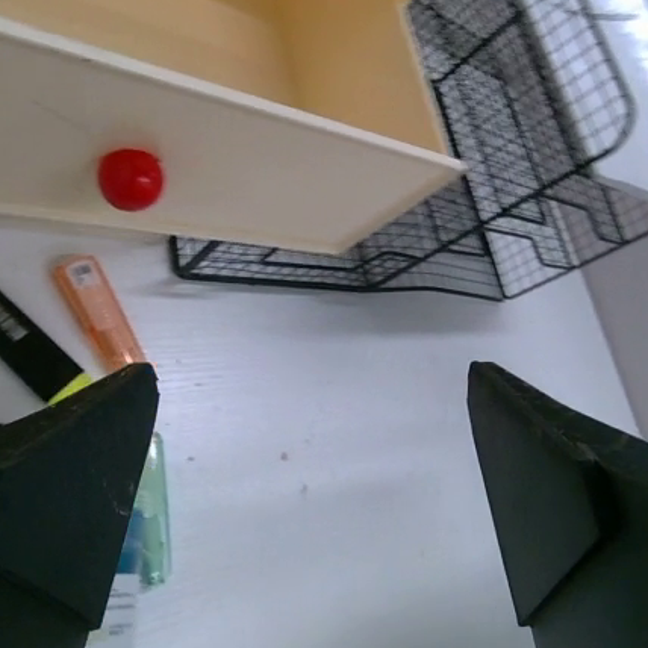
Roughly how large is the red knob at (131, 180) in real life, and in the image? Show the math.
Actual size ≈ 1.8 cm
Edge pixels: (99, 180), (164, 180)
Apparent size = 164 − 99 = 65 px
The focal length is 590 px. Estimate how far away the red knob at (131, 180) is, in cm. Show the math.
Depth = focal length × actual size ÷ apparent size = 590 × 1.8 ÷ 65 = 16.3 cm
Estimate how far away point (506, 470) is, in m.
0.12
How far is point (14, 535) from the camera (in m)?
0.09
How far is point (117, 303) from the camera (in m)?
0.36
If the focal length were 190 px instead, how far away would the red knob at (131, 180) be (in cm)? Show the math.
Depth = focal length × actual size ÷ apparent size = 190 × 1.8 ÷ 65 = 5.3 cm
